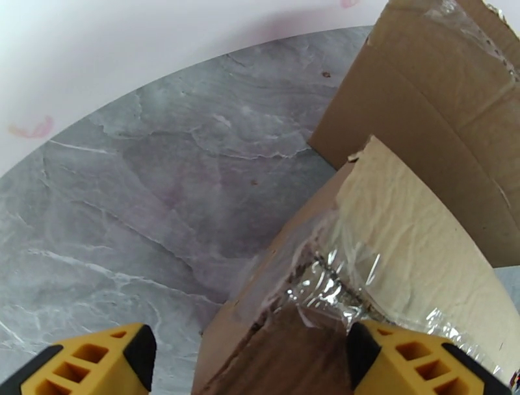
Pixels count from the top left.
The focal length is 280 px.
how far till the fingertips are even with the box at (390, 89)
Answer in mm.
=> 118
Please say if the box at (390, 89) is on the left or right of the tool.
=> right
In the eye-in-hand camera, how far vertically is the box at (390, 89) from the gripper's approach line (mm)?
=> 81 up
